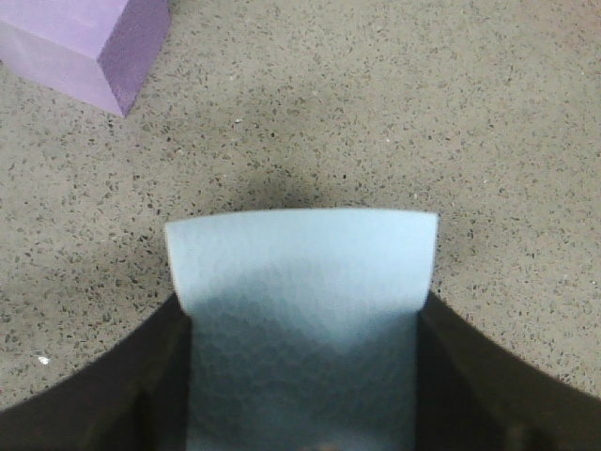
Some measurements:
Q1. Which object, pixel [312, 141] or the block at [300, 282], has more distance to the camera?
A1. Pixel [312, 141]

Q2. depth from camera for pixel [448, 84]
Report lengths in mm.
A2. Around 281mm

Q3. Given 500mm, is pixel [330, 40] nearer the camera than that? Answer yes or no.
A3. Yes

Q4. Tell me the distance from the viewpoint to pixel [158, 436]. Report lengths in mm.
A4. Around 77mm

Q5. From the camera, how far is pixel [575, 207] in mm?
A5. Around 279mm

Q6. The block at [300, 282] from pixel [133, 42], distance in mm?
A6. Around 165mm

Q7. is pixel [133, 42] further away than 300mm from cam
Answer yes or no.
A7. No

